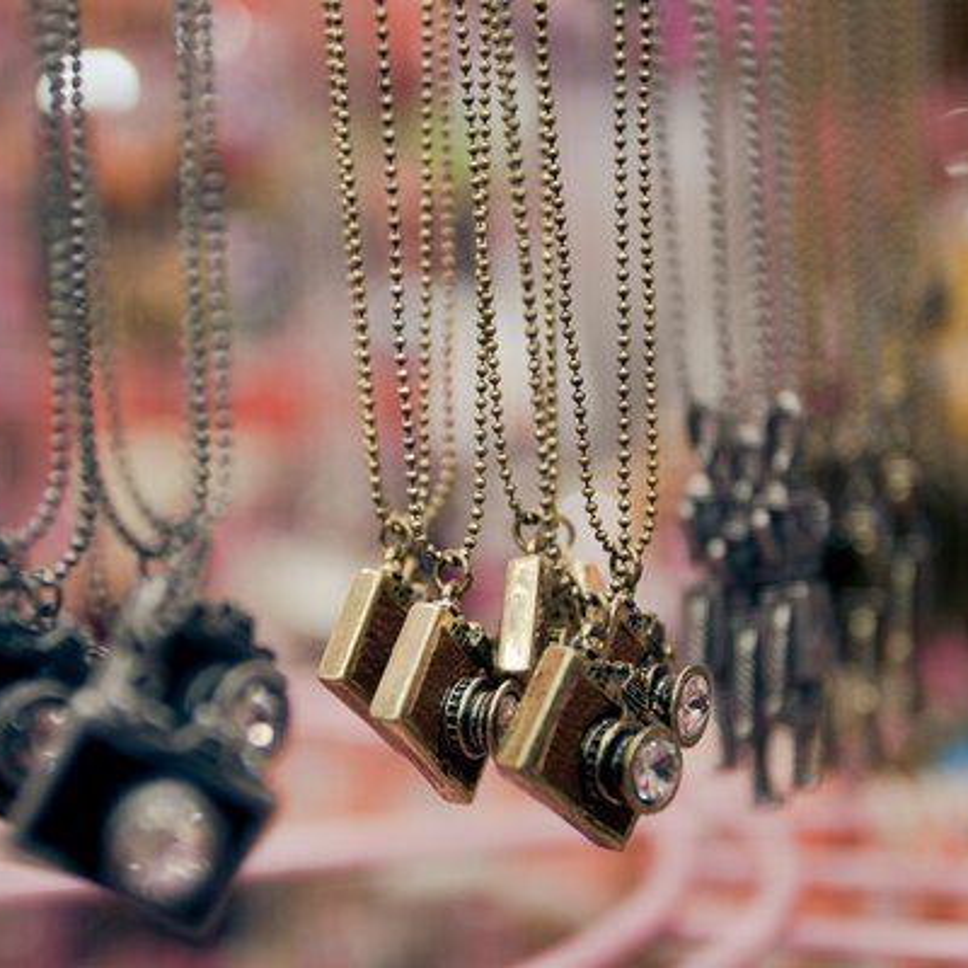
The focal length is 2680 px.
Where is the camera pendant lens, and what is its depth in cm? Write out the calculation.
Pixel: (163, 840)
Edge pixels: (148, 901), (180, 782)
Apparent size = √((180 − 148)² + (901 − 782)²) = 123 px
Physical size ≈ 1.2 cm
Depth = focal length × physical size / apparent size = 2680 × 1.2 / 123 = 26.1 cm
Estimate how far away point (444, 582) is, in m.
0.28
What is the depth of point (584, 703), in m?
0.26
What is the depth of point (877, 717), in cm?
33.9
